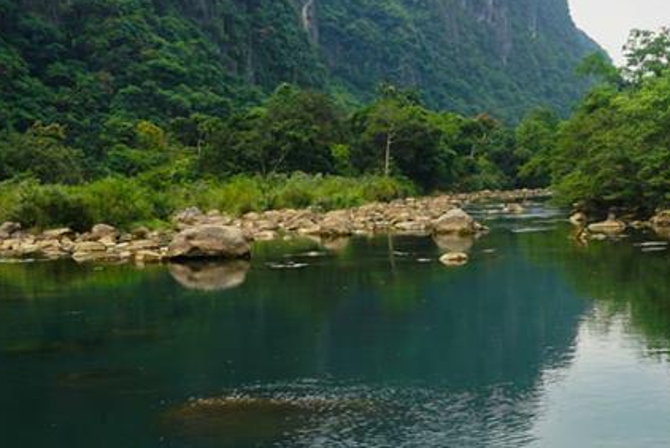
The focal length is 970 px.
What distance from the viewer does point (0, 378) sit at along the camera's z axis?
1484 centimetres

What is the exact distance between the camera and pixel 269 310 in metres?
20.2

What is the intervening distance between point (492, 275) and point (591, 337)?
338 inches

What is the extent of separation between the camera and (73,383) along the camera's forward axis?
1422 cm

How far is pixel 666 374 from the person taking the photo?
13107mm

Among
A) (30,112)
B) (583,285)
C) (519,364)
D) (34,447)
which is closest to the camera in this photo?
(34,447)

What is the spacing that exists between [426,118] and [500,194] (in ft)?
31.5

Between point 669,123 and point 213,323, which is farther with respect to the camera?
point 669,123

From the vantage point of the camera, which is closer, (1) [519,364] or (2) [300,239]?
(1) [519,364]

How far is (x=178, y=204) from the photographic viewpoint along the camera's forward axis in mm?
47554

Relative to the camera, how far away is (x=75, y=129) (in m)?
69.2

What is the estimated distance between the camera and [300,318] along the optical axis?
18989 millimetres

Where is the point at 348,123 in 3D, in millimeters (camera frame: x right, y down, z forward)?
(1121, -7173, 70719)

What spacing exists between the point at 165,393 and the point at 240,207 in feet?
117

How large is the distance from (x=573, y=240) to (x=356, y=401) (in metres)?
23.8

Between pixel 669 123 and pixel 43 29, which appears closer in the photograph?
pixel 669 123

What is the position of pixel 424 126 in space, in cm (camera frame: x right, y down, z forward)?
(627, -672, 6734)

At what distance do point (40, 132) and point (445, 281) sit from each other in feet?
140

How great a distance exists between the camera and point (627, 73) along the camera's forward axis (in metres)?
63.0

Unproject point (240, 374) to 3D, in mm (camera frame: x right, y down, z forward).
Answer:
(-1312, 2150, 14172)

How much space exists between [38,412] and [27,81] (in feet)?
212

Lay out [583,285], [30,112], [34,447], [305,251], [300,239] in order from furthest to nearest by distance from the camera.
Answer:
[30,112], [300,239], [305,251], [583,285], [34,447]

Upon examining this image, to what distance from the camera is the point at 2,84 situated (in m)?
72.1
